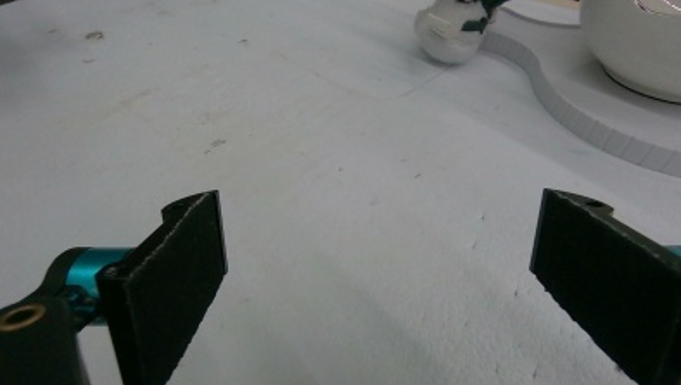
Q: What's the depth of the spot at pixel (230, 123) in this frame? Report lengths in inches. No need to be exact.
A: 10 in
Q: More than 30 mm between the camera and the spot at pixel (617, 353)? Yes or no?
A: yes
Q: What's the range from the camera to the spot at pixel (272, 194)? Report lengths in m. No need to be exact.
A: 0.21 m
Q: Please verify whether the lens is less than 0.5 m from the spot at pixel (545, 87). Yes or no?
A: yes
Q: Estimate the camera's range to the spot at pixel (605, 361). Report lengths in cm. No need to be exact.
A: 14 cm
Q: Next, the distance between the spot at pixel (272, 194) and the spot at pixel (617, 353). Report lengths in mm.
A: 164 mm
